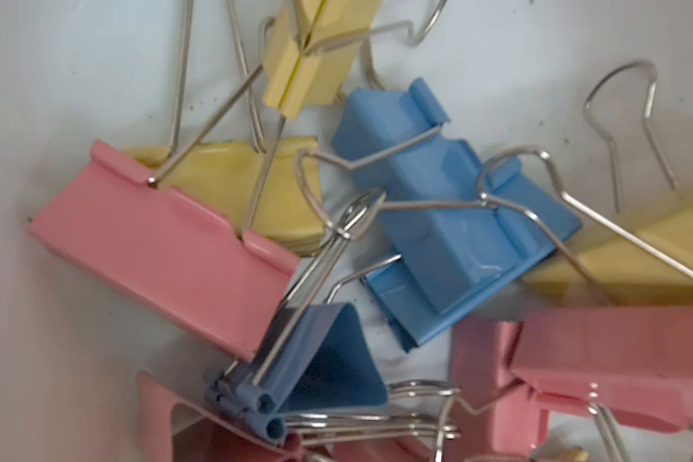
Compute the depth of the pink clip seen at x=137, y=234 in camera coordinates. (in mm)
112mm
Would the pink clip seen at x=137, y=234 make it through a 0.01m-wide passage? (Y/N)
N
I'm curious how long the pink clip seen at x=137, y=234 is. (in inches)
2.0in
